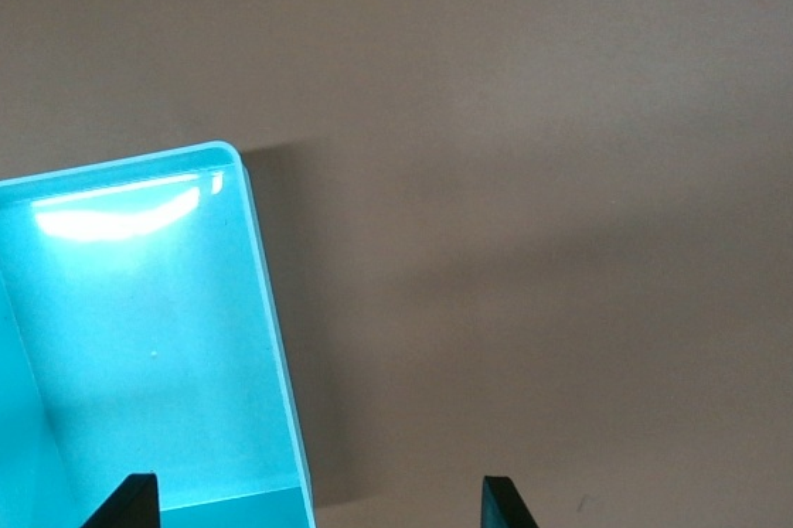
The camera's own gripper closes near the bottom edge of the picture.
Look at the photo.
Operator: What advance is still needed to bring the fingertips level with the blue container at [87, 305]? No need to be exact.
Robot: 306 mm
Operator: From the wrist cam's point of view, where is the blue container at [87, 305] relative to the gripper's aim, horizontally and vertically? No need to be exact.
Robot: left by 218 mm and up by 32 mm
